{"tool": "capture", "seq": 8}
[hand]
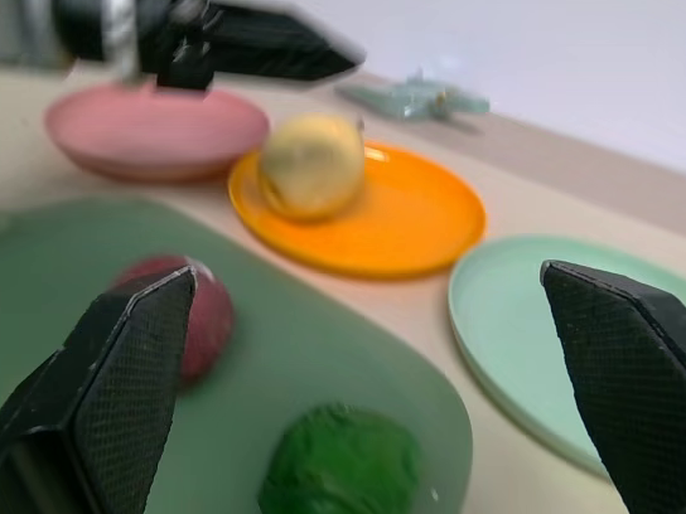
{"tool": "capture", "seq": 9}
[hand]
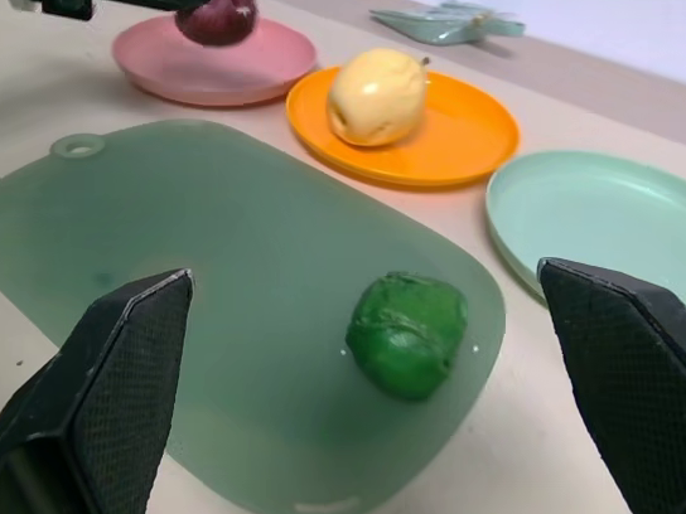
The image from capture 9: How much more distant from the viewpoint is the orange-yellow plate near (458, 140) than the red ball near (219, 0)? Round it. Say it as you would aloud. four inches
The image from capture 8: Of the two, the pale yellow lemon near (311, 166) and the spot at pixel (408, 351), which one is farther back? the pale yellow lemon near (311, 166)
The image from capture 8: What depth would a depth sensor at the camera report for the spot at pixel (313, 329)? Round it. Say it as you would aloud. eleven inches
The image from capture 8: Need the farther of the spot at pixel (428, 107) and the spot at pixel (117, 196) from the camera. the spot at pixel (428, 107)
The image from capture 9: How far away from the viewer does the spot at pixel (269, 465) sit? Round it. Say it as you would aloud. eight inches
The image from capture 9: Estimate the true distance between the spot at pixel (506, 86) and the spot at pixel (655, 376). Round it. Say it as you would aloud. twenty-one inches
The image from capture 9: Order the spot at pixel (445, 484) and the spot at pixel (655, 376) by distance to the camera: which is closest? the spot at pixel (655, 376)
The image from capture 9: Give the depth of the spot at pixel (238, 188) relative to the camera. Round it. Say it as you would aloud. thirteen inches
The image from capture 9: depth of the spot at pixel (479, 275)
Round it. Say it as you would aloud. twelve inches
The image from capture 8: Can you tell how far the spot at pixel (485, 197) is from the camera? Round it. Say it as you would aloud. eighteen inches
